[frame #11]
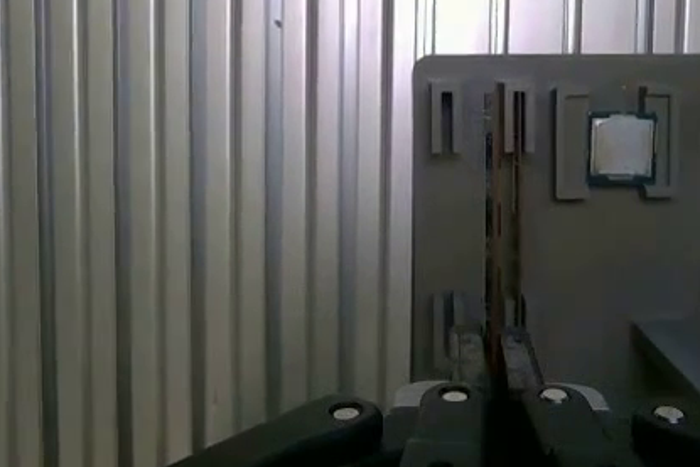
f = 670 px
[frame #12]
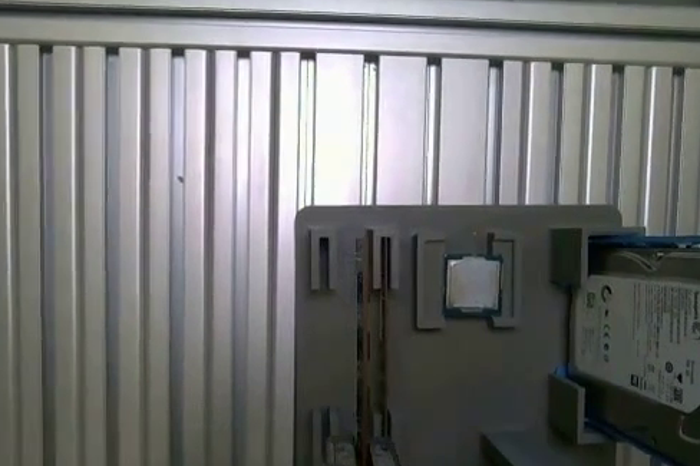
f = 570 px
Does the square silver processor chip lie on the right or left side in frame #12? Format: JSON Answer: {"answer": "right"}
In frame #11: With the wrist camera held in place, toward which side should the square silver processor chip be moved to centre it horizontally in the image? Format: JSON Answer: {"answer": "left"}
